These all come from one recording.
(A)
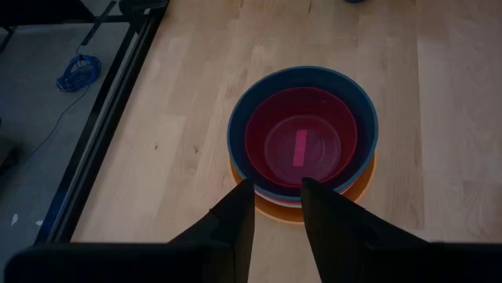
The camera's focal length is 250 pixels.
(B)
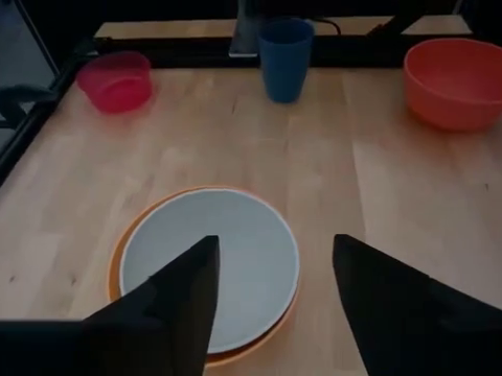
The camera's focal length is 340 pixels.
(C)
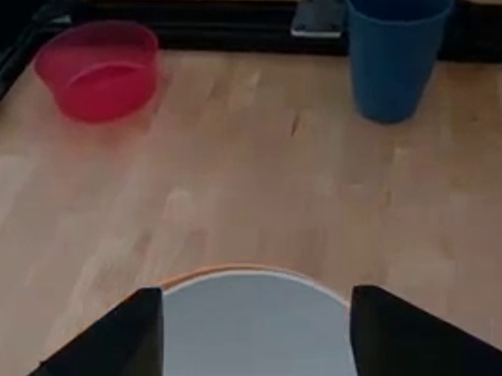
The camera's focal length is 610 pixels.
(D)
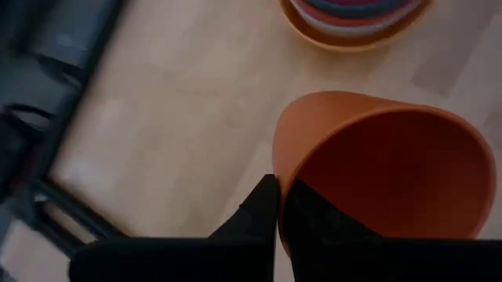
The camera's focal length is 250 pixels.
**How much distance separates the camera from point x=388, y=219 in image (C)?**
It's roughly 0.465 m from the lens.

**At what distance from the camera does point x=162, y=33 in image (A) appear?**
I'd say 0.510 m.

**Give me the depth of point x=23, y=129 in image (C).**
0.570 m from the camera.

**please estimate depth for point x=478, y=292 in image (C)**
Maybe 0.413 m.

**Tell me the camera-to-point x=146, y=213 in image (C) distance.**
0.481 m from the camera.

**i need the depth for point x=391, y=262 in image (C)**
Somewhere near 0.435 m.

